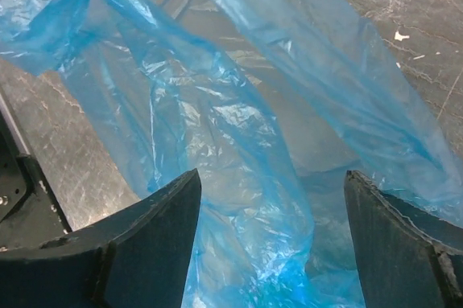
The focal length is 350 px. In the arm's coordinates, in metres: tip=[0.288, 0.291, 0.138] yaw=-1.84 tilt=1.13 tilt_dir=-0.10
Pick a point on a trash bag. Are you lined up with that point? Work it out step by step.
Trash bag: at (233, 77)
Where the gripper would land if it went straight down: (329, 194)
Offset right in the image ≈ -0.083 m
Offset up in the image ≈ 0.105 m
Image right, in the arm's axes = (cos(yaw), sin(yaw)) = (cos(-1.84), sin(-1.84)) = (-0.266, -0.964)
Image up, in the arm's axes = (-sin(yaw), cos(yaw)) = (0.964, -0.266)
Move = offset right × image right + offset up × image up = -0.083 × (-0.266, -0.964) + 0.105 × (0.964, -0.266) = (0.123, 0.052) m
Target = tip + move = (0.288, 0.291) + (0.123, 0.052) = (0.411, 0.343) m
Length of the move = √(0.123² + 0.052²) = 0.134 m
Lined up (within 0.02 m)? 0.134 ≥ 0.02, so no
